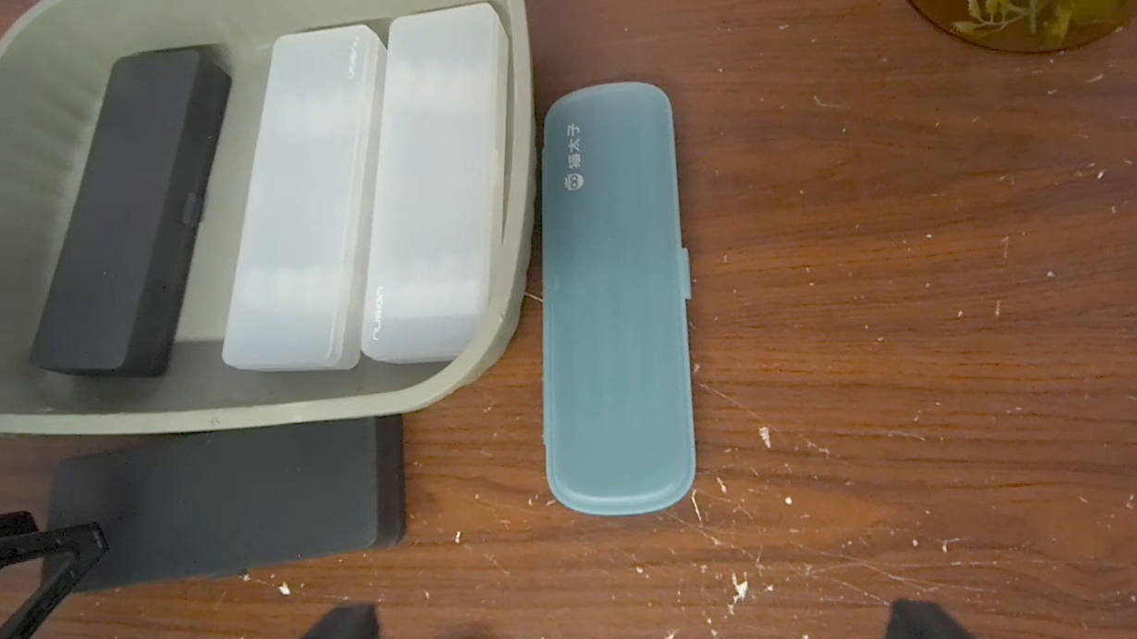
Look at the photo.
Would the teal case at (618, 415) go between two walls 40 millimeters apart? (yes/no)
No
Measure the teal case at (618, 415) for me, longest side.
218 millimeters
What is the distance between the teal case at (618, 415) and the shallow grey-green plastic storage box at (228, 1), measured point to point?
342 millimeters
